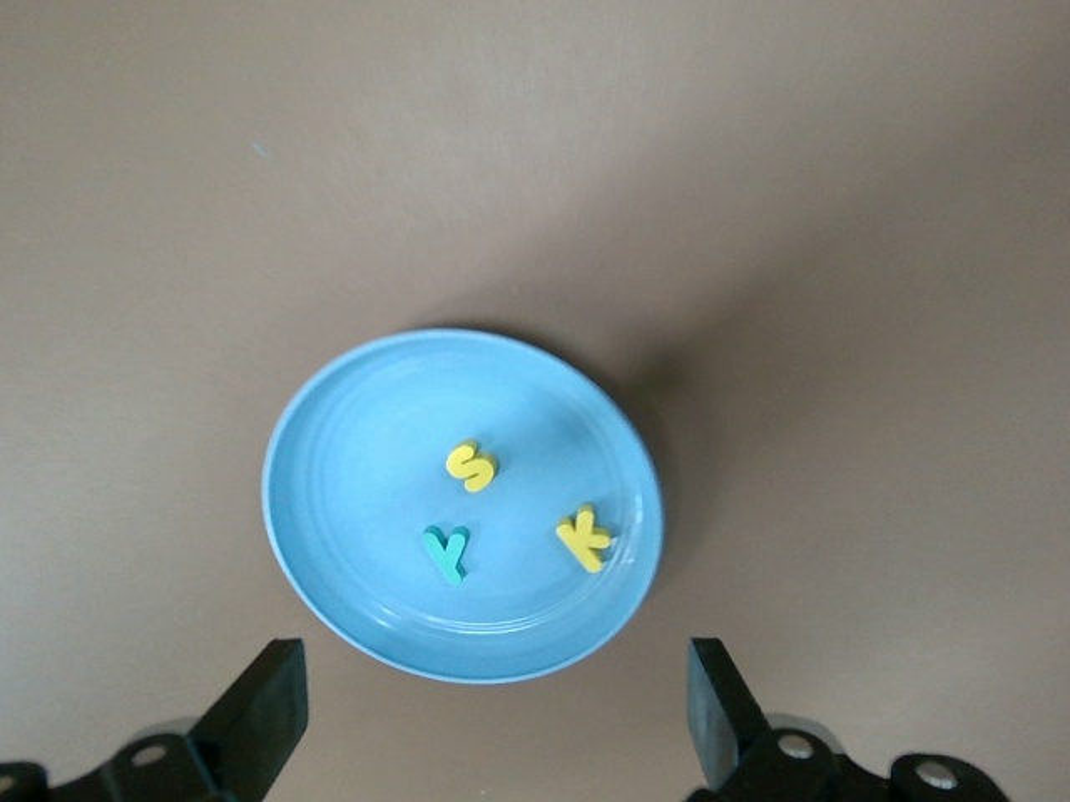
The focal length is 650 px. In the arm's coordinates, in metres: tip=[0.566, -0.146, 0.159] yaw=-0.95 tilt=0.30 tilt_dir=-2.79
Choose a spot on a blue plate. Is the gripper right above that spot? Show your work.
Blue plate: pixel (358, 480)
Going straight down, the gripper lands at: (545, 413)
Offset right in the picture ≈ -0.097 m
Offset up in the picture ≈ -0.038 m
Picture right, in the arm's axes = (cos(yaw), sin(yaw)) = (cos(-0.95), sin(-0.95)) = (0.582, -0.813)
Picture up, in the arm's axes = (-sin(yaw), cos(yaw)) = (0.813, 0.582)
Move = offset right × picture right + offset up × picture up = -0.097 × (0.582, -0.813) + (-0.038) × (0.813, 0.582) = (-0.087, 0.057) m
Target = tip + move = (0.566, -0.146) + (-0.087, 0.057) = (0.479, -0.089) m
Distance to move = √((-0.087)² + 0.057²) = 0.104 m
Lined up (within 0.02 m)? 0.104 ≥ 0.02, so no
